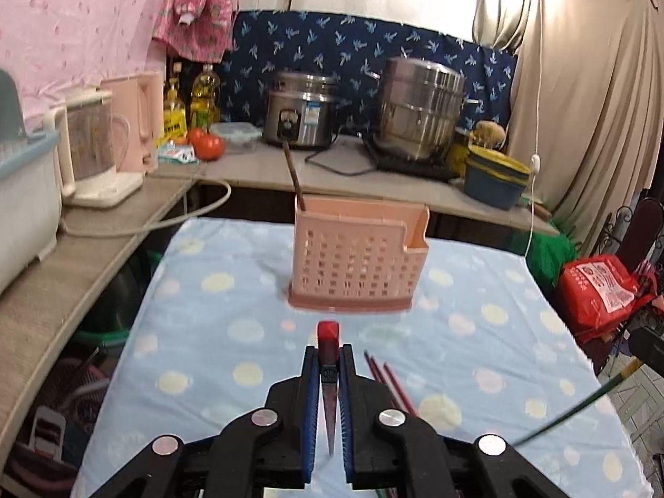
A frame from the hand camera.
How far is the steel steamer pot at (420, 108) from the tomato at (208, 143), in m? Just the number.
0.625
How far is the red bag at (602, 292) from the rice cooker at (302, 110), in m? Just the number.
1.218
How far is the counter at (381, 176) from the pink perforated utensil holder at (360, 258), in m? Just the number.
0.583
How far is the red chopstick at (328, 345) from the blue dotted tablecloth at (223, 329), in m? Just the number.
0.326
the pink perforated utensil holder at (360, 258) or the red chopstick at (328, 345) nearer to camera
red chopstick
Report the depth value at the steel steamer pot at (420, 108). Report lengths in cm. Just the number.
85.0
